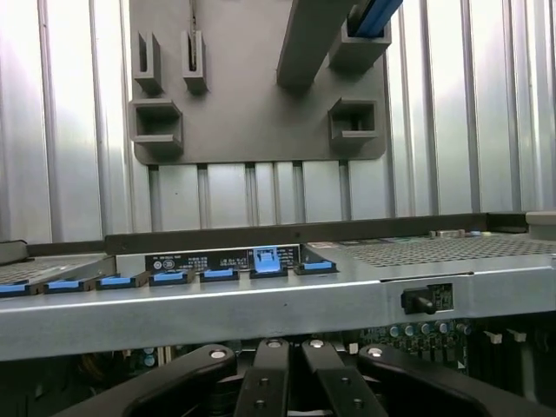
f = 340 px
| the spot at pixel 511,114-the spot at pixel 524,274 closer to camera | The spot at pixel 524,274 |
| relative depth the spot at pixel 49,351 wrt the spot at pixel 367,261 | -5 cm |
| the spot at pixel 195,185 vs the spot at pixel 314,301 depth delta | 16 cm |
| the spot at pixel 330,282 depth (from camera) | 12 cm |
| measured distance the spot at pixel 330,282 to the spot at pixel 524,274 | 7 cm |
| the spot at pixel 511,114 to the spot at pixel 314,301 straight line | 30 cm |
